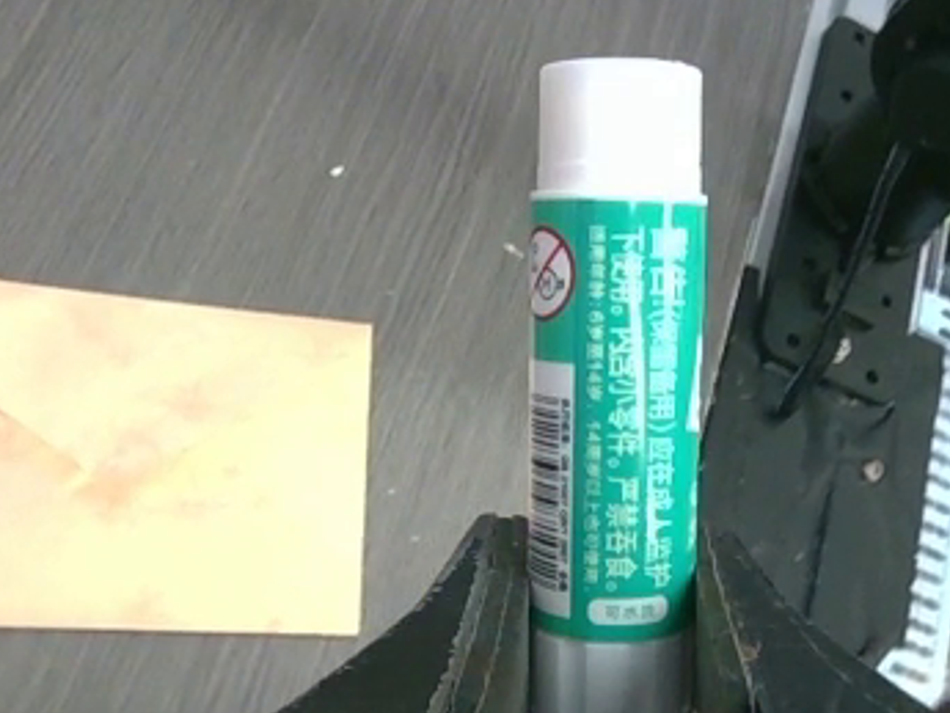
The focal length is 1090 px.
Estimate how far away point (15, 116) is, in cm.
36.8
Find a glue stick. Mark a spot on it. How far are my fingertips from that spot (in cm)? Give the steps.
Where the fingertips would meet: pixel (608, 543), depth: about 14.9 cm
Glue stick: pixel (615, 392), depth: about 11.3 cm
Ahead = object depth - fingertip depth = 11.3 - 14.9 = -3.6 cm
Right of the fingertips: about 0.2 cm
Down from the fingertips: about -2.0 cm
Straight-line distance = sqrt(ahead^2 + right^2 + down^2) = sqrt((-3.6)^2 + 0.2^2 + (-2.0)^2) = 4.1 cm
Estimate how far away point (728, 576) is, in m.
0.117
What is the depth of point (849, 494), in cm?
45.0
